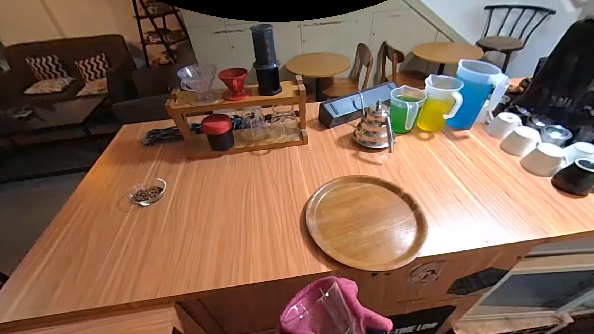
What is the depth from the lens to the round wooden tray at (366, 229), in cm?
65.4
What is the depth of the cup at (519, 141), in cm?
81.4
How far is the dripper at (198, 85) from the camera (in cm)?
78.0
